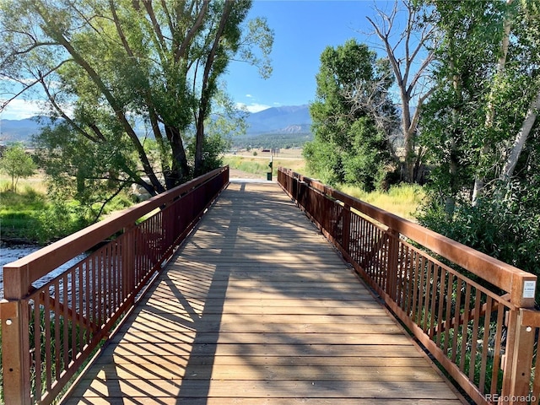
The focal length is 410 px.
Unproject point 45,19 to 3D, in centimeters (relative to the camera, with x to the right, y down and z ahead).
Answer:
(-592, -481, 1066)

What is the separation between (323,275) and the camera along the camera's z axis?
4.39 metres

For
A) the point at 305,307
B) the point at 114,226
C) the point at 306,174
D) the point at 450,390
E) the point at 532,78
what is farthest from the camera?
the point at 306,174

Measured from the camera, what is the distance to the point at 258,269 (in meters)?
4.57

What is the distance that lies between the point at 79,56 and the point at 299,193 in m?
7.37

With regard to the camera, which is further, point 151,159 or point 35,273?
point 151,159

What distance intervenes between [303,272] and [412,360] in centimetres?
202

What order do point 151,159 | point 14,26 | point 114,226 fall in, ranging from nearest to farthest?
point 114,226, point 14,26, point 151,159

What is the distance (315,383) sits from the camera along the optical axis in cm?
229

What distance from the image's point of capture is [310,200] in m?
7.97

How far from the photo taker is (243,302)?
11.6 feet

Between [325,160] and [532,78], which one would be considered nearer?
[532,78]

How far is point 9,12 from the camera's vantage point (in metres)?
10.3

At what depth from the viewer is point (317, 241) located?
6070mm

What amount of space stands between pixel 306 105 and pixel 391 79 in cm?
572

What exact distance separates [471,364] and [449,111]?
684 centimetres

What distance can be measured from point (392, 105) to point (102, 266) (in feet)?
57.1

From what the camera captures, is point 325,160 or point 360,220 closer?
point 360,220

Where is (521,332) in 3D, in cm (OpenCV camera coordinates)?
(106, 54, 170)

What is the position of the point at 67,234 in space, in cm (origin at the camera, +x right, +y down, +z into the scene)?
(-610, 96, 1223)

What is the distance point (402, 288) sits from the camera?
10.7 feet

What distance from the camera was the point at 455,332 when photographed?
2361mm

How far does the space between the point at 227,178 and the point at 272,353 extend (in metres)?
14.9
